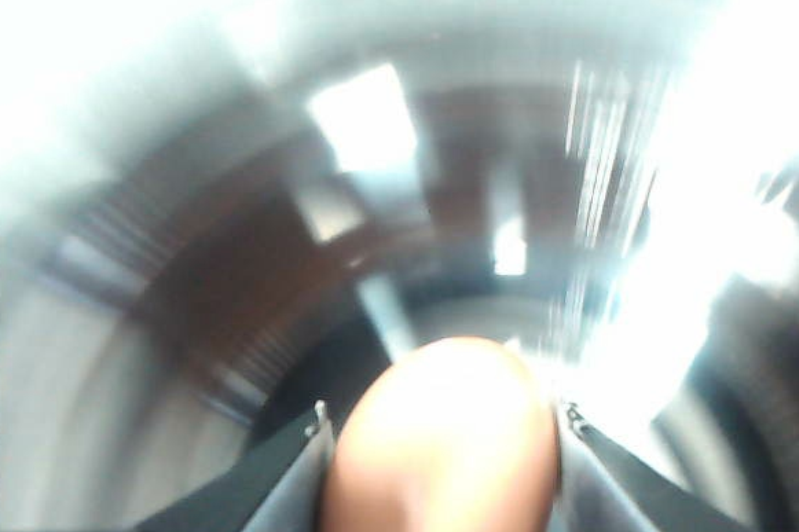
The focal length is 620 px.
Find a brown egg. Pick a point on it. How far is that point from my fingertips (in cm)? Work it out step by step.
Where the fingertips would meet: pixel (441, 420), depth ~ 13.4 cm
Brown egg: pixel (440, 487), depth ~ 10.3 cm
Ahead = object depth - fingertip depth = 10.3 - 13.4 = -3.1 cm
Right of the fingertips ~ 0.0 cm
Down from the fingertips ~ 0.5 cm
Distance = sqrt(ahead**2 + right**2 + down**2) = sqrt((-3.1)**2 + 0.0**2 + 0.5**2) = 3.1 cm
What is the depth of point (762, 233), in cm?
16.1
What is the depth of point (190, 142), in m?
0.168
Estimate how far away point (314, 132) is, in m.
0.166
